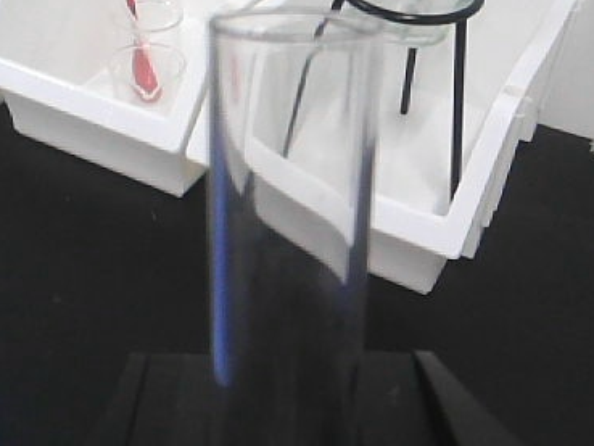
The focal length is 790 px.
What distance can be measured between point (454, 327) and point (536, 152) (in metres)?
0.187

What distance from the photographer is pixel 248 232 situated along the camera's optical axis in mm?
85

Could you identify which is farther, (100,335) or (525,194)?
(525,194)

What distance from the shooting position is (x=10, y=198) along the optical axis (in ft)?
1.549

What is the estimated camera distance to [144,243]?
45.3 centimetres

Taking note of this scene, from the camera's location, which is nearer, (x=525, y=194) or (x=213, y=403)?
(x=213, y=403)

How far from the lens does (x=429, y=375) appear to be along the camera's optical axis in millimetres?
105

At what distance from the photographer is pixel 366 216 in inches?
3.58

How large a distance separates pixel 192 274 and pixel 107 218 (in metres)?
0.069

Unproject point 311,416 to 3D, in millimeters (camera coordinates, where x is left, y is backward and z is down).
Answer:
(-2, -90, 22)

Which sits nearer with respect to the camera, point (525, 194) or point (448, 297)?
point (448, 297)

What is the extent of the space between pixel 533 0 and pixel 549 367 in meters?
0.246

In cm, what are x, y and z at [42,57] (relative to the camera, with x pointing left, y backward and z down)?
(16.4, -50.9, -10.7)

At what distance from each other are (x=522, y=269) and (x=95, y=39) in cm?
32.1

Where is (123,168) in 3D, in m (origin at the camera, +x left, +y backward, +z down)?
(0.108, -0.491, -0.034)

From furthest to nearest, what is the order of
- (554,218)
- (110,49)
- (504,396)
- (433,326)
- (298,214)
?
(110,49), (554,218), (433,326), (504,396), (298,214)

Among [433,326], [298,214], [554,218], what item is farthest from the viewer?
[554,218]

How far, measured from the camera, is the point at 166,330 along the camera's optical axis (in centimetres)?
40.6

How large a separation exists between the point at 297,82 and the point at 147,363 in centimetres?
4.5

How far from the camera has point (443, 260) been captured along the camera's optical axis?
42.4cm

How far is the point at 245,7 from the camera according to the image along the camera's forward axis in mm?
439

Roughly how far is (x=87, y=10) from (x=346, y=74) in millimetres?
485

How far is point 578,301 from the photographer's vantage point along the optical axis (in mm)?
446
